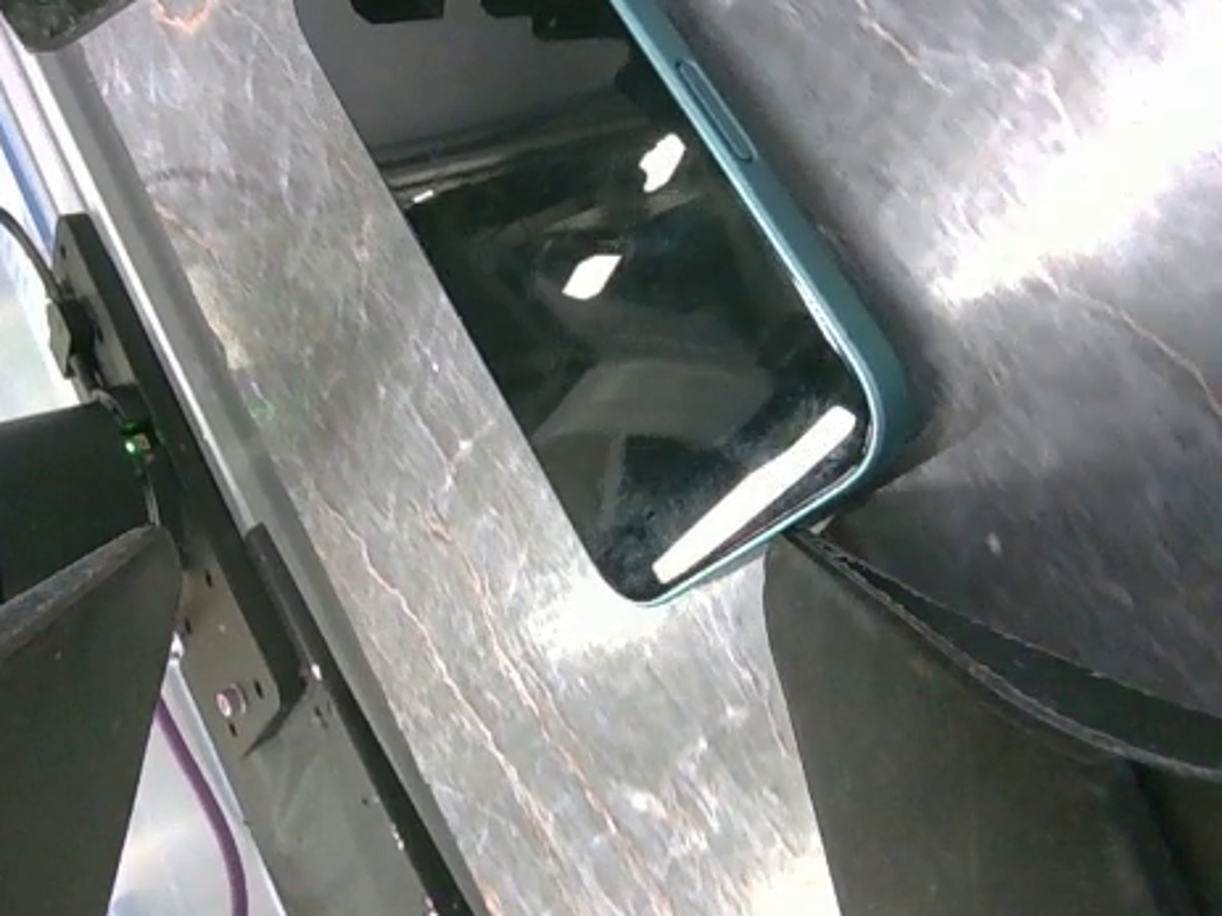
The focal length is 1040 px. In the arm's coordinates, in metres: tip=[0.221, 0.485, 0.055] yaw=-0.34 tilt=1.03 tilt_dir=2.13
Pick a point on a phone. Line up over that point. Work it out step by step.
Phone: pixel (695, 376)
Where the gripper would land: (623, 498)
Error right in the picture ≈ 0.015 m
Error up in the picture ≈ 0.024 m
Picture right, in the arm's axes = (cos(yaw), sin(yaw)) = (cos(-0.34), sin(-0.34)) = (0.943, -0.333)
Picture up, in the arm's axes = (-sin(yaw), cos(yaw)) = (0.333, 0.943)
Move = error right × picture right + error up × picture up = 0.015 × (0.943, -0.333) + 0.024 × (0.333, 0.943) = (0.022, 0.018) m
New position = tip + move = (0.221, 0.485) + (0.022, 0.018) = (0.243, 0.503) m
Distance to move = √(0.022² + 0.018²) = 0.028 m
Lined up before moving (within 0.02 m)? 0.028 ≥ 0.02, so no
